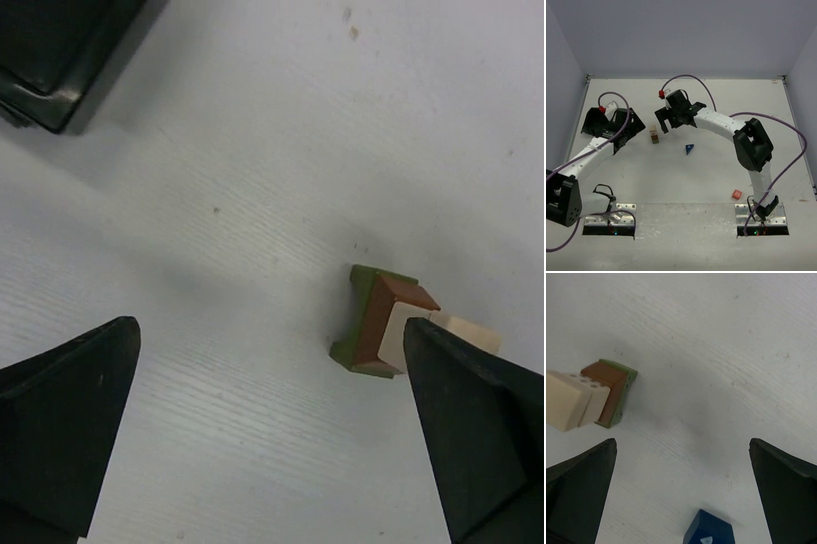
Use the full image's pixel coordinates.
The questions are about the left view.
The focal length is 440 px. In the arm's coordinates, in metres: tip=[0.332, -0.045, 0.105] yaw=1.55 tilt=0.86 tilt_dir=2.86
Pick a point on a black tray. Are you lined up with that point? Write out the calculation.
Black tray: at (35, 57)
Spot straight below the gripper: (220, 314)
Offset right in the image ≈ -0.073 m
Offset up in the image ≈ 0.095 m
Image right, in the arm's axes = (cos(yaw), sin(yaw)) = (cos(1.55), sin(1.55)) = (0.021, 1.000)
Image up, in the arm's axes = (-sin(yaw), cos(yaw)) = (-1.000, 0.021)
Move = offset right × image right + offset up × image up = -0.073 × (0.021, 1.000) + 0.095 × (-1.000, 0.021) = (-0.097, -0.071) m
New position = tip + move = (0.332, -0.045) + (-0.097, -0.071) = (0.235, -0.116) m
Distance to move = √((-0.097)² + (-0.071)²) = 0.120 m
Lined up (within 0.02 m)? 0.120 ≥ 0.02, so no
